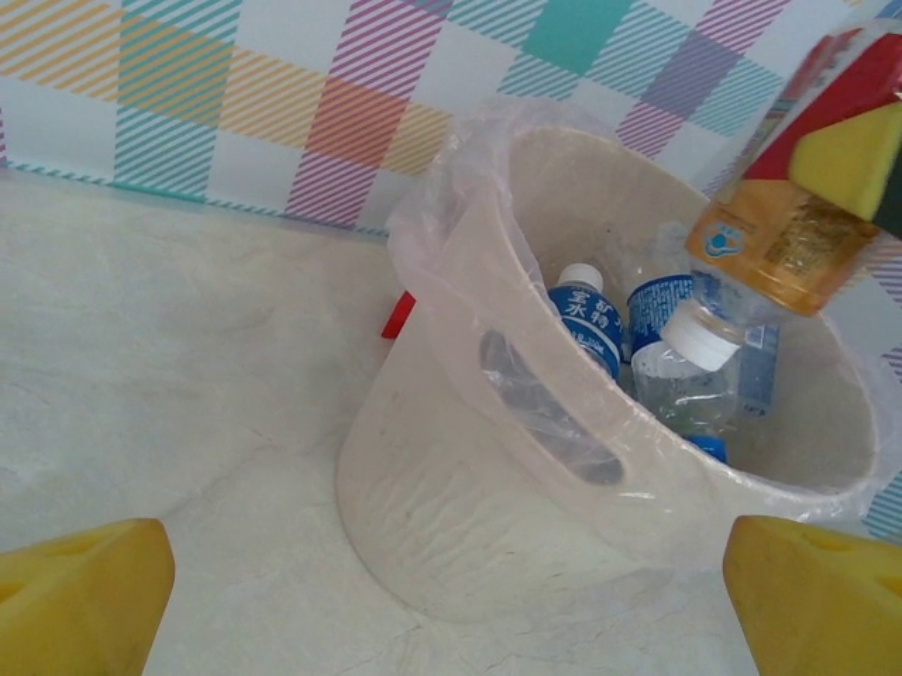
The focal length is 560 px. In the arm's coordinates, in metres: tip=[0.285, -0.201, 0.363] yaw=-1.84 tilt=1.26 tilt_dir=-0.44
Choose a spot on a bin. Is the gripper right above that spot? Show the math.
Bin: pixel (451, 493)
Spot straight below the gripper: below the image
Error right in the image: about 0.095 m
Error up in the image: about 0.115 m
Image right, in the arm's axes = (cos(yaw), sin(yaw)) = (cos(-1.84), sin(-1.84)) = (-0.266, -0.964)
Image up, in the arm's axes = (-sin(yaw), cos(yaw)) = (0.964, -0.266)
Move = error right * image right + error up * image up = 0.095 * (-0.266, -0.964) + 0.115 * (0.964, -0.266) = (0.086, -0.122) m
Goal = tip + move = (0.285, -0.201) + (0.086, -0.122) = (0.371, -0.323) m
Distance to move = sqrt(0.086^2 + (-0.122)^2) = 0.149 m
Lined up (within 0.02 m)? 0.149 >= 0.02, so no
